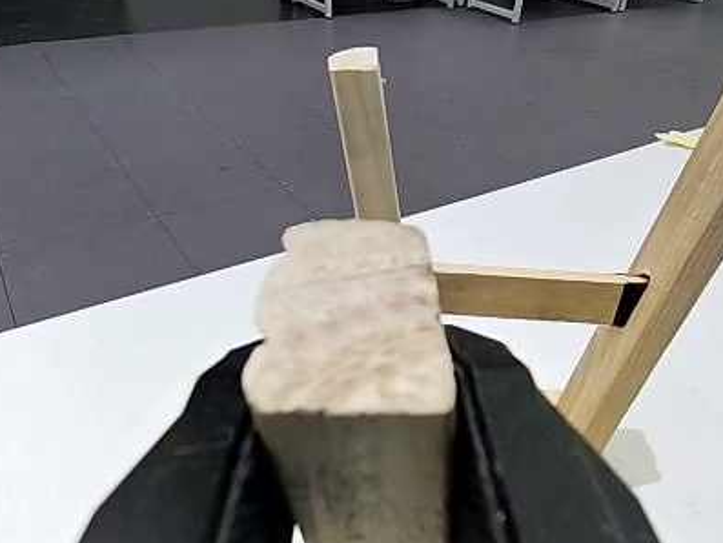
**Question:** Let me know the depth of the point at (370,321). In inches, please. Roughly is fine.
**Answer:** 3 inches

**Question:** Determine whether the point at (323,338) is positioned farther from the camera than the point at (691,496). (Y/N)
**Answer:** N

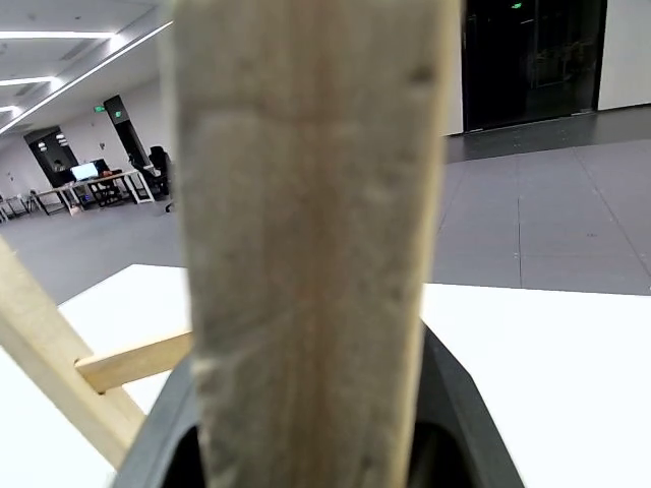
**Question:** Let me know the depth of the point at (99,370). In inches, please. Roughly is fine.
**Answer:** 7 inches

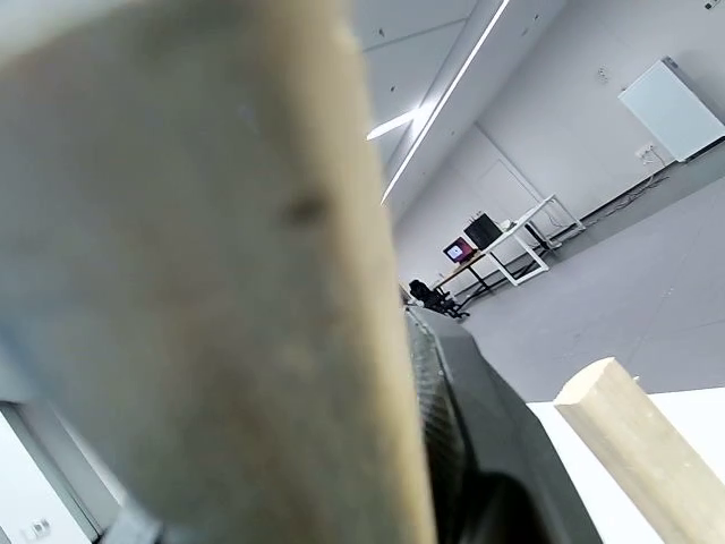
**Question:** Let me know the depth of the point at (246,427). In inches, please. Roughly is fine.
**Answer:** 2 inches

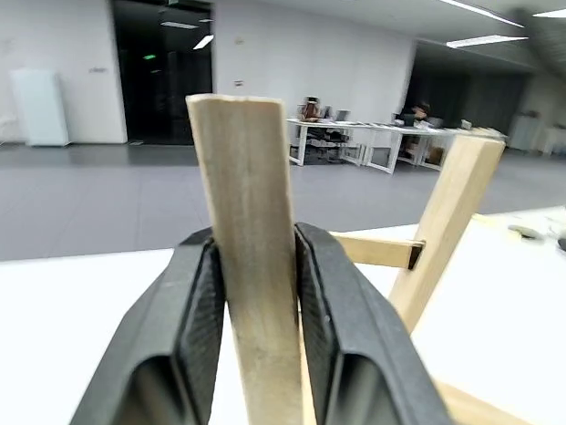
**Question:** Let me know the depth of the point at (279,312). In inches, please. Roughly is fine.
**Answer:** 3 inches

